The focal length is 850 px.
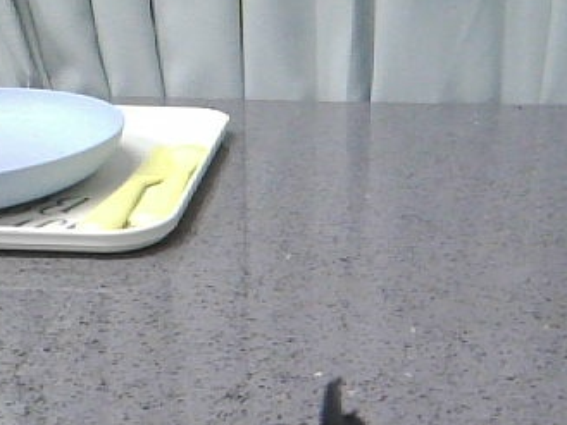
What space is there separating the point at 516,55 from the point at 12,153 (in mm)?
416

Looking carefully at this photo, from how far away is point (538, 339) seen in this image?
0.342m

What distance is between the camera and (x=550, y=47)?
27.96 inches

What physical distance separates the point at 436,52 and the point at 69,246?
1.377 ft

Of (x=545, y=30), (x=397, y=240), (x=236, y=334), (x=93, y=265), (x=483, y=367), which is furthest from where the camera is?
(x=545, y=30)

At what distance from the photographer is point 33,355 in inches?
13.08

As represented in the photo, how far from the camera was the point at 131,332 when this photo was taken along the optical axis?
0.348 meters

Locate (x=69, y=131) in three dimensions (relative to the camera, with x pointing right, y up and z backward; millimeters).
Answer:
(-148, 56, -596)

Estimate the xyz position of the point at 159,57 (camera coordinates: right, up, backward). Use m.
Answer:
(-0.111, 0.139, -0.775)

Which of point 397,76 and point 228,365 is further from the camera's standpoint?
point 397,76

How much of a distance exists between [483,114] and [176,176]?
0.943 ft

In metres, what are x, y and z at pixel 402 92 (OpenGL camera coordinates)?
(0.103, 0.105, -0.742)

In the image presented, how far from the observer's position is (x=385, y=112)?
0.700 meters

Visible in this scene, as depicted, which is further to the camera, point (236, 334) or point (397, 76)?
point (397, 76)

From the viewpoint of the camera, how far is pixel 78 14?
75.7cm

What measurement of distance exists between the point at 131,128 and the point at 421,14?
25.9 cm

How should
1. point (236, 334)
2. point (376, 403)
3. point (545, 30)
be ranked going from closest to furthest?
point (376, 403) → point (236, 334) → point (545, 30)

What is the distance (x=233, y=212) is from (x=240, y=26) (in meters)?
0.317

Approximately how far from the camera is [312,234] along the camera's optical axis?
451 mm

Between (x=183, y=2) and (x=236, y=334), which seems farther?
(x=183, y=2)

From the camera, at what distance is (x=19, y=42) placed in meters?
0.757

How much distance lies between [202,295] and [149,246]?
6.7cm

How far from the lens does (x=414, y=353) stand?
331mm
